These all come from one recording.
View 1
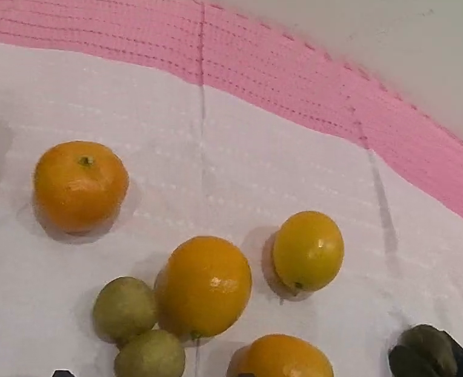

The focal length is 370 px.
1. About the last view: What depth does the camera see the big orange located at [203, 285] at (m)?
Approx. 0.131 m
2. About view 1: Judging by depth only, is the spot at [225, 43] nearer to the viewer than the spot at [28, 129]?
No
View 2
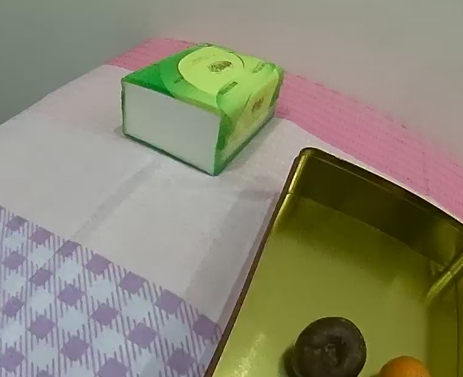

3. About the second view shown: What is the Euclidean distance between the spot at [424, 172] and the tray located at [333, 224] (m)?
Approx. 0.193 m
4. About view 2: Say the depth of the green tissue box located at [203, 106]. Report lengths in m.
Approx. 0.274 m
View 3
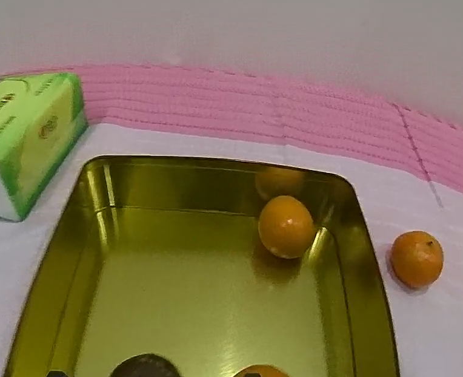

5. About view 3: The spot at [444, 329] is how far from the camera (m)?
Approx. 0.219 m
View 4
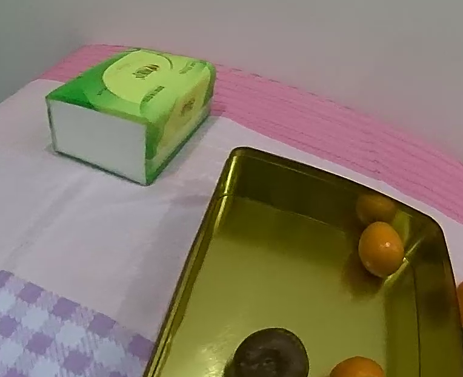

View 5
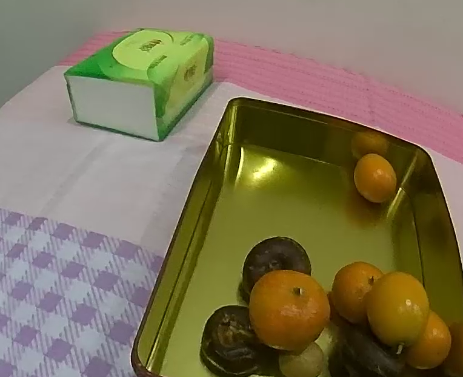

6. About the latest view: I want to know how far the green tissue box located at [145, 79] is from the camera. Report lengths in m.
Approx. 0.294 m
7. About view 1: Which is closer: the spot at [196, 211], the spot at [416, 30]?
The spot at [196, 211]
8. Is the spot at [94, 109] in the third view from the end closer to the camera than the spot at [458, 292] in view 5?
No
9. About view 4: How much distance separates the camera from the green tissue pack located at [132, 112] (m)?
Approx. 0.256 m
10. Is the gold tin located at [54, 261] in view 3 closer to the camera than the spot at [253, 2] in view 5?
Yes
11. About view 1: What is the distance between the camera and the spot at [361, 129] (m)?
Approx. 0.317 m
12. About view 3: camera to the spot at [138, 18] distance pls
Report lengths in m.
Approx. 0.406 m
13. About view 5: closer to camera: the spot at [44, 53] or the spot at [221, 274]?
The spot at [221, 274]
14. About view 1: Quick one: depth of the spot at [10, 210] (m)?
Approx. 0.144 m
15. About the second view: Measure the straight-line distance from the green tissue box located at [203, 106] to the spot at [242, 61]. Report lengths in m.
Approx. 0.097 m
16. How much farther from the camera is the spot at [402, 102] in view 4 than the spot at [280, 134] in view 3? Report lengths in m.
0.092 m
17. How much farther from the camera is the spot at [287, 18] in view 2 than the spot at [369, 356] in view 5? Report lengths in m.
0.290 m
